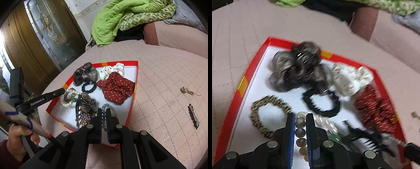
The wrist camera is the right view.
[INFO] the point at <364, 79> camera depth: 25.1 centimetres.
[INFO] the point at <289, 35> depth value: 34.3 centimetres.
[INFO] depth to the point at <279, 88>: 18.6 centimetres.
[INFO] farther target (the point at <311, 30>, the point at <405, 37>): The point at <405, 37>.
